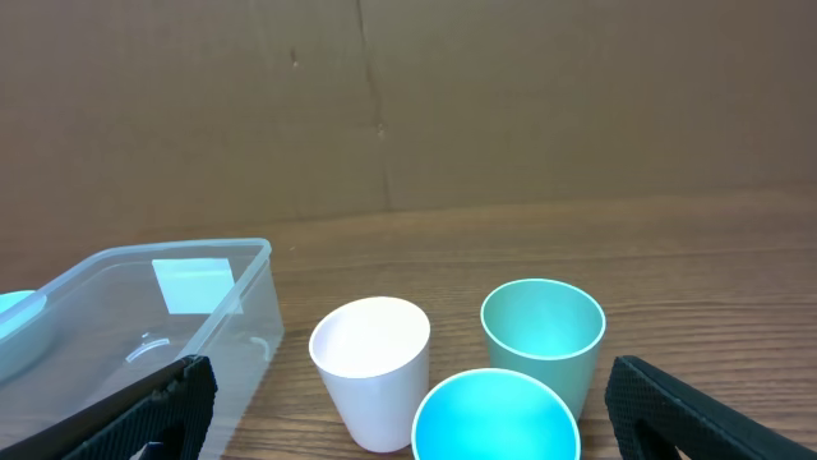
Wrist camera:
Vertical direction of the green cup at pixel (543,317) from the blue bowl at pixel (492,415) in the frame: up
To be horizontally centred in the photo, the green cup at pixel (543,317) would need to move left.
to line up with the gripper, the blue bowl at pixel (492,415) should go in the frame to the left.
